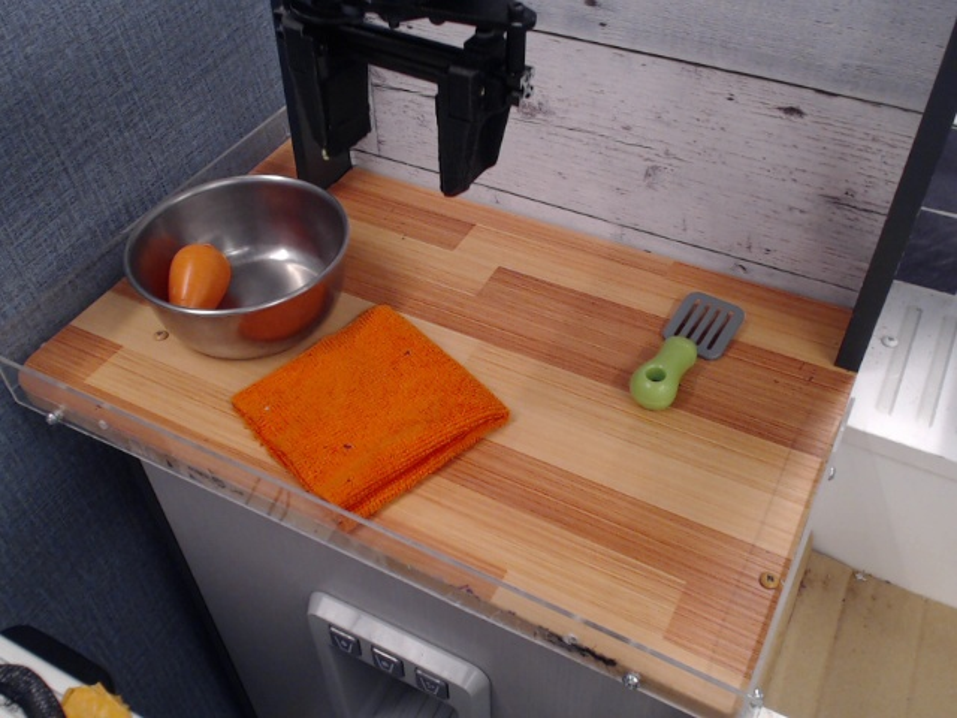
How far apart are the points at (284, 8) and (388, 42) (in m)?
0.044
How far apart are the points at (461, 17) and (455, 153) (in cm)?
4.7
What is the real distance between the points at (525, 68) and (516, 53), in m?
0.008
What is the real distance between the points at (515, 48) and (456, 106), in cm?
2.7
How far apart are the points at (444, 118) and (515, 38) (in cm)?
3.6
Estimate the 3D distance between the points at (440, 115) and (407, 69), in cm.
2.2
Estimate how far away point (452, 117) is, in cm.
30.6
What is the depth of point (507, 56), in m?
0.294
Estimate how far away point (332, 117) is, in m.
0.341
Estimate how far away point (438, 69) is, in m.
0.308
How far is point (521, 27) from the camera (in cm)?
28.4
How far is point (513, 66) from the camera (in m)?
0.296
